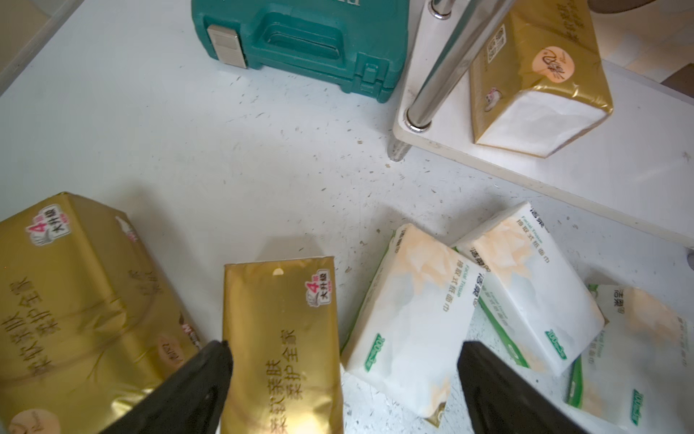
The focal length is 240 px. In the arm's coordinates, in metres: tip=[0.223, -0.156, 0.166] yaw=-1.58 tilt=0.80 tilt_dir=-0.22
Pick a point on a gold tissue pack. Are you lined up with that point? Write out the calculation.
Gold tissue pack: pixel (97, 335)
Going straight down, the gripper lands at: (321, 327)
Gap right in the image ≈ -0.141 m
Gap up in the image ≈ -0.001 m
Image right, in the arm's axes = (cos(yaw), sin(yaw)) = (cos(-1.58), sin(-1.58)) = (-0.009, -1.000)
Image up, in the arm's axes = (-sin(yaw), cos(yaw)) = (1.000, -0.009)
Move = gap right × image right + gap up × image up = -0.141 × (-0.009, -1.000) + (-0.001) × (1.000, -0.009) = (0.000, 0.141) m
Goal = tip + move = (0.223, -0.156) + (0.000, 0.141) = (0.223, -0.015) m
Distance to move = √(0.000² + 0.141²) = 0.141 m
Lined up (within 0.02 m)? 0.141 ≥ 0.02, so no
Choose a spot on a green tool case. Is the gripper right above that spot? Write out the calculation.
Green tool case: pixel (336, 41)
Going straight down, the gripper lands at: (321, 327)
Gap right in the image ≈ 0.011 m
Gap up in the image ≈ 0.291 m
Image right, in the arm's axes = (cos(yaw), sin(yaw)) = (cos(-1.58), sin(-1.58)) = (-0.009, -1.000)
Image up, in the arm's axes = (-sin(yaw), cos(yaw)) = (1.000, -0.009)
Move = gap right × image right + gap up × image up = 0.011 × (-0.009, -1.000) + 0.291 × (1.000, -0.009) = (0.291, -0.014) m
Goal = tip + move = (0.223, -0.156) + (0.291, -0.014) = (0.514, -0.170) m
Distance to move = √(0.291² + (-0.014)²) = 0.291 m
Lined up (within 0.02 m)? 0.291 ≥ 0.02, so no
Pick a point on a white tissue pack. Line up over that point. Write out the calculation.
White tissue pack: pixel (403, 345)
Going straight down, the gripper lands at: (321, 327)
Gap right in the image ≈ 0.069 m
Gap up in the image ≈ -0.016 m
Image right, in the arm's axes = (cos(yaw), sin(yaw)) = (cos(-1.58), sin(-1.58)) = (-0.009, -1.000)
Image up, in the arm's axes = (-sin(yaw), cos(yaw)) = (1.000, -0.009)
Move = gap right × image right + gap up × image up = 0.069 × (-0.009, -1.000) + (-0.016) × (1.000, -0.009) = (-0.017, -0.069) m
Goal = tip + move = (0.223, -0.156) + (-0.017, -0.069) = (0.206, -0.225) m
Distance to move = √((-0.017)² + (-0.069)²) = 0.071 m
Already lined up (within 0.02 m)? 0.071 ≥ 0.02, so no
